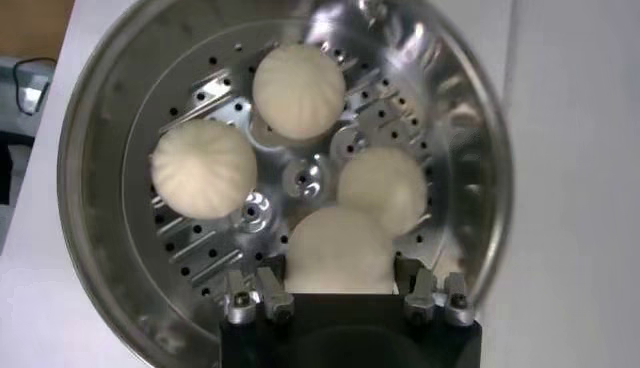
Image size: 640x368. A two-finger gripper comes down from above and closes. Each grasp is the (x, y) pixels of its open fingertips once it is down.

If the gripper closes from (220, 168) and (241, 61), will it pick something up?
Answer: No

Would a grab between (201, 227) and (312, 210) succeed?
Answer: No

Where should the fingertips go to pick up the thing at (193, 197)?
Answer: [[169, 216], [245, 126]]

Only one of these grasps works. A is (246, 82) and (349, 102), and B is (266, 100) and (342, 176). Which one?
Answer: A

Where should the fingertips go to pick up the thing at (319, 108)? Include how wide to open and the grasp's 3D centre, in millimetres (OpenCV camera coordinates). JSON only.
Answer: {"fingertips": [[245, 82], [349, 112]], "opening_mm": 90, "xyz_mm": [-21, -73, 274]}

